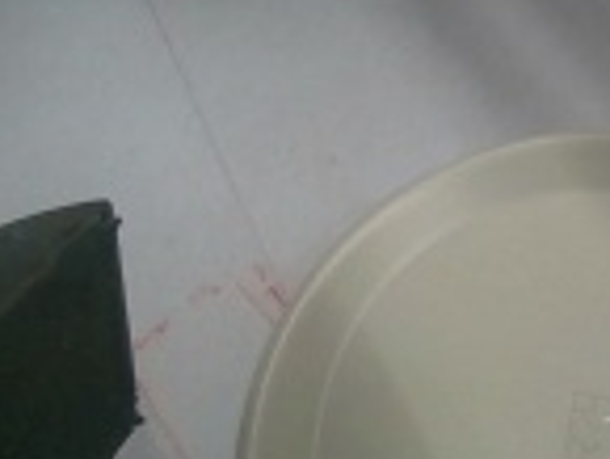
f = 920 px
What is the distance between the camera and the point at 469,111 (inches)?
approximately 5.8 in

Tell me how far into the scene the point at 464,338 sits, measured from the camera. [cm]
approximately 10.6 cm

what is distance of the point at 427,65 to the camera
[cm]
approximately 15.5 cm

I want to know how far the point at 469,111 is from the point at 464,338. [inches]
approximately 2.1 in

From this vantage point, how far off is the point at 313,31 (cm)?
approximately 16.6 cm

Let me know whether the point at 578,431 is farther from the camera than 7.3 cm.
yes

